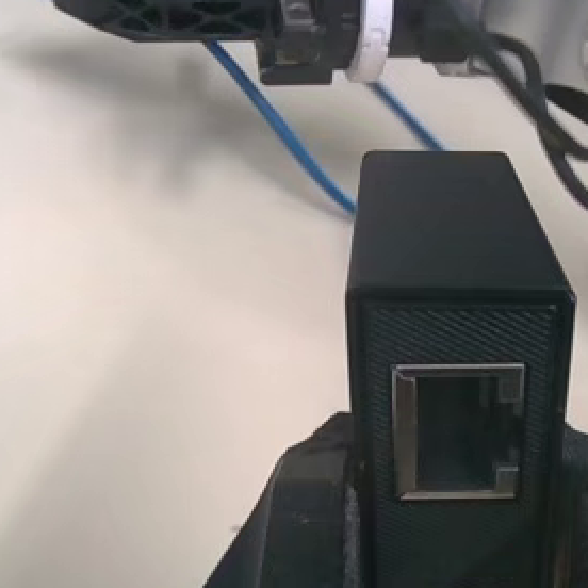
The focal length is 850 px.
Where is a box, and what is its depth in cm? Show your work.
Position in the image: (456, 425)
Opposite edges: (354, 448), (559, 448)
Size in the image = 559 - 354 = 205 px
Physical size ~ 1.9 cm
Depth = focal length * physical size / size in the image = 850 * 1.9 / 205 = 7.9 cm
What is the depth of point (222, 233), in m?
0.30
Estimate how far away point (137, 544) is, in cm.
20.2
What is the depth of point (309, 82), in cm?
31.3
